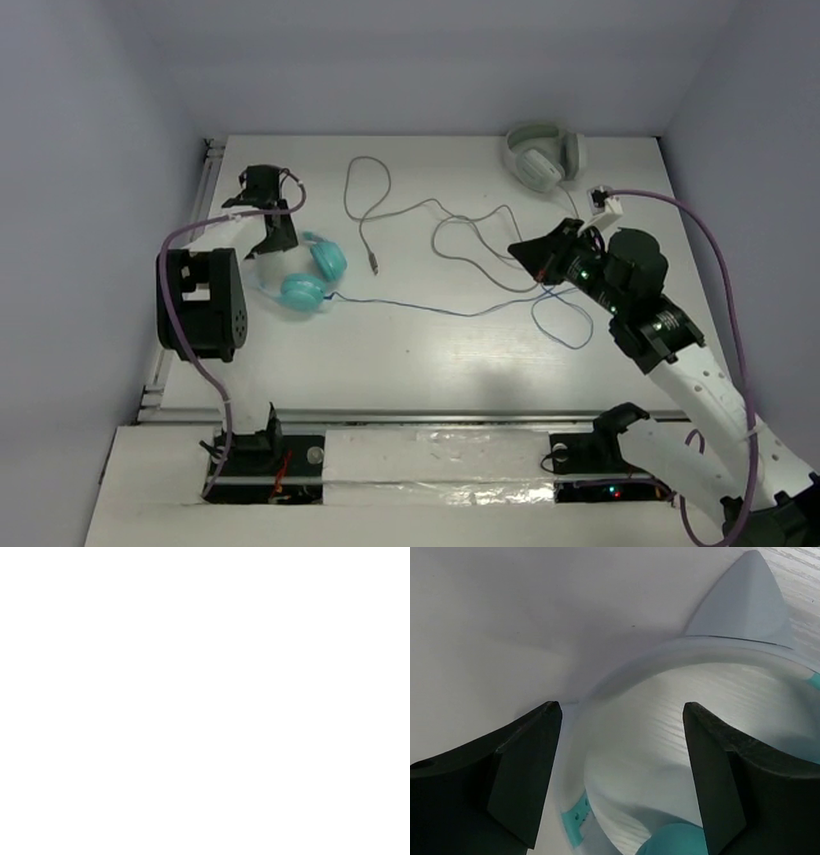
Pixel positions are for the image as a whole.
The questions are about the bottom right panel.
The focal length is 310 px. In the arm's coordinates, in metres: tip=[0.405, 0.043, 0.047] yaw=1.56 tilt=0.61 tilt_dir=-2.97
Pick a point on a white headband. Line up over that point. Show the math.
White headband: at (725, 650)
Spot straight below the gripper: (628, 687)
Error right in the picture ~ 0.052 m
Error up in the picture ~ 0.024 m
Picture right, in the arm's axes = (cos(yaw), sin(yaw)) = (cos(1.56), sin(1.56)) = (0.011, 1.000)
Picture up, in the arm's axes = (-sin(yaw), cos(yaw)) = (-1.000, 0.011)
Move = error right * picture right + error up * picture up = 0.052 * (0.011, 1.000) + 0.024 * (-1.000, 0.011) = (-0.023, 0.052) m
Goal = tip + move = (0.405, 0.043) + (-0.023, 0.052) = (0.382, 0.095) m
Distance to move = sqrt((-0.023)**2 + 0.052**2) = 0.057 m
Lined up already (within 0.02 m)? 0.057 >= 0.02, so no
